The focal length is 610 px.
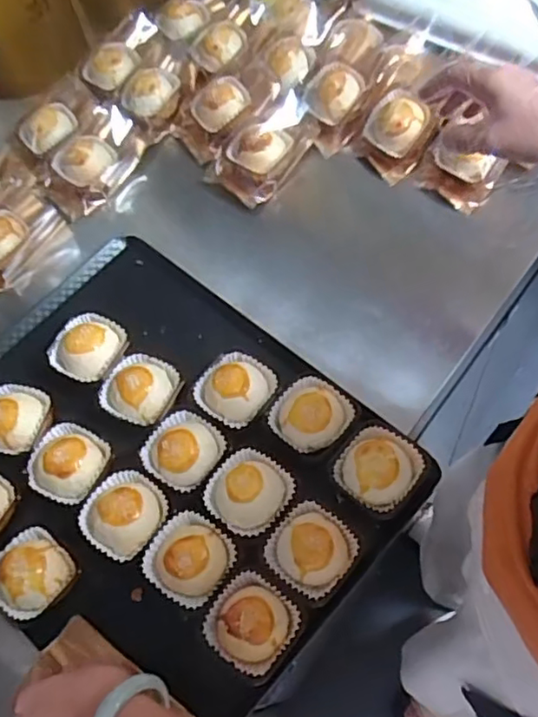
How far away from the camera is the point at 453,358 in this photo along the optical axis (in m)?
0.62

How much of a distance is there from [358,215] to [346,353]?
19.5 centimetres

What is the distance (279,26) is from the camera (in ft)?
2.76

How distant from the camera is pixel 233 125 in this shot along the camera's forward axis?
30.49 inches

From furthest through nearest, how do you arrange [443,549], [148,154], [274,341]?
[443,549]
[148,154]
[274,341]

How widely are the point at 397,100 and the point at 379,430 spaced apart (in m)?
0.39

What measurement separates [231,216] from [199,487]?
13.29 inches

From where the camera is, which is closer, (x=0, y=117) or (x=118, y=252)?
(x=118, y=252)

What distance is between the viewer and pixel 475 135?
1.603 ft

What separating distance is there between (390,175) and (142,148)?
0.32 metres

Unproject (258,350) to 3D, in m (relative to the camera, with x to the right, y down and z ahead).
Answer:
(-0.010, -0.006, 0.633)

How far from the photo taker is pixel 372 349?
62.3 centimetres

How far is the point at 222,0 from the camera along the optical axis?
3.008 ft

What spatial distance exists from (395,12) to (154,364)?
577mm

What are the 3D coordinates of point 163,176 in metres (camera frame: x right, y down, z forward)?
(-0.128, -0.221, 0.791)

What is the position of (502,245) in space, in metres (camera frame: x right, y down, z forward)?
(0.258, -0.123, 0.672)

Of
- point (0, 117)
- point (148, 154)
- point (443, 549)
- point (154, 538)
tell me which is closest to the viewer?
point (154, 538)

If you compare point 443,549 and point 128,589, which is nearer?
point 128,589

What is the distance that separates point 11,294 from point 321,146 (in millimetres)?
410

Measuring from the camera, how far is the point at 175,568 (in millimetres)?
498

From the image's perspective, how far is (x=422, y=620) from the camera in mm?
1243

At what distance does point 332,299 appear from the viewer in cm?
66.8

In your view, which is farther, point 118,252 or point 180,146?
point 180,146
